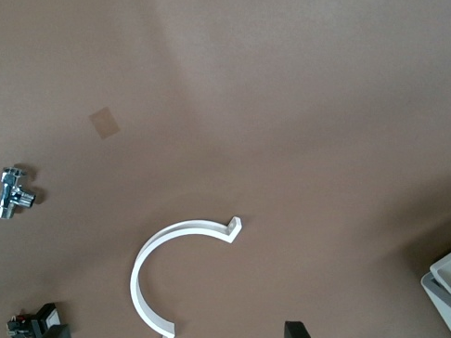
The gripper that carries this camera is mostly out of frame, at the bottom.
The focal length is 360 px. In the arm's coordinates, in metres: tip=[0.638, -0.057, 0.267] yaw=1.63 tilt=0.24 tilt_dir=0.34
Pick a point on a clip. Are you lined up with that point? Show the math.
Clip: at (136, 284)
Going straight down, the gripper lands at: (177, 173)
Gap right in the image: about -0.057 m
Gap up in the image: about -0.141 m
Image right, in the arm's axes = (cos(yaw), sin(yaw)) = (cos(1.63), sin(1.63)) = (-0.059, 0.998)
Image up, in the arm's axes = (-sin(yaw), cos(yaw)) = (-0.998, -0.059)
Move = gap right * image right + gap up * image up = -0.057 * (-0.059, 0.998) + (-0.141) * (-0.998, -0.059) = (0.144, -0.049) m
Target = tip + move = (0.638, -0.057) + (0.144, -0.049) = (0.782, -0.106) m
Length of the move = sqrt(0.144^2 + (-0.049)^2) = 0.152 m
Lined up (within 0.02 m)? 0.152 >= 0.02, so no
